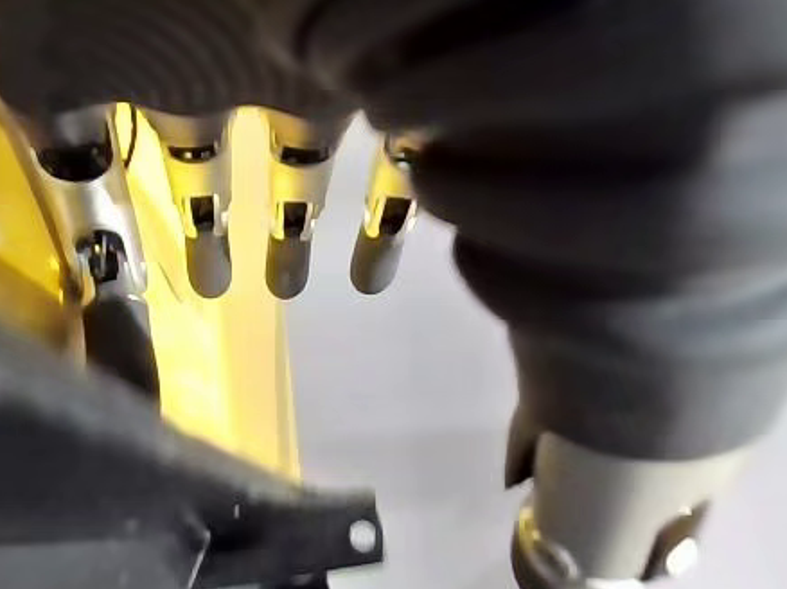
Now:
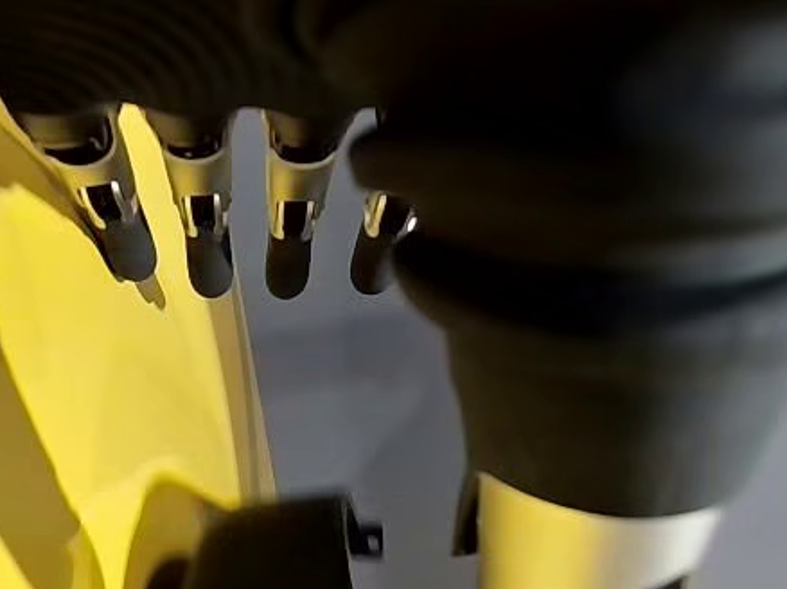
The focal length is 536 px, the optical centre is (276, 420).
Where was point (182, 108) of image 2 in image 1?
on the gripper
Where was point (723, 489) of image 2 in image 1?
on the gripper
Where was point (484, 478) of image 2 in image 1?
on the gripper
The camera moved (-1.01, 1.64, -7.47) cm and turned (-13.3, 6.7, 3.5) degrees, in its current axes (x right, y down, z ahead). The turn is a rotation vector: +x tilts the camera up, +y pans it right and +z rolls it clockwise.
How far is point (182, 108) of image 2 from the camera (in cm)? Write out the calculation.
In image 1: it moves with the camera, so can't triangulate
Estimated depth: about 8.2 cm
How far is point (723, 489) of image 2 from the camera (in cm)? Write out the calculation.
In image 1: it moves with the camera, so can't triangulate
Estimated depth: about 6.7 cm
